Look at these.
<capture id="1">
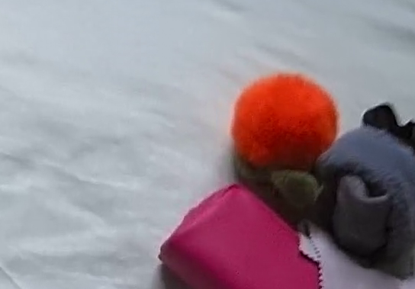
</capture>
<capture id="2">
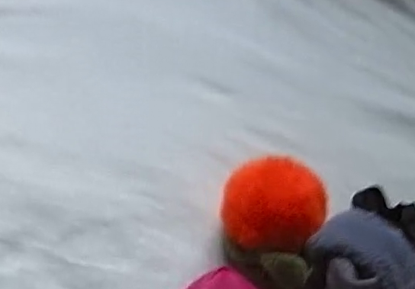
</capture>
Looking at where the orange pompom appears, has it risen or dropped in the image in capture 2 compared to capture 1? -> dropped
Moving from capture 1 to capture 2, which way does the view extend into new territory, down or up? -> up
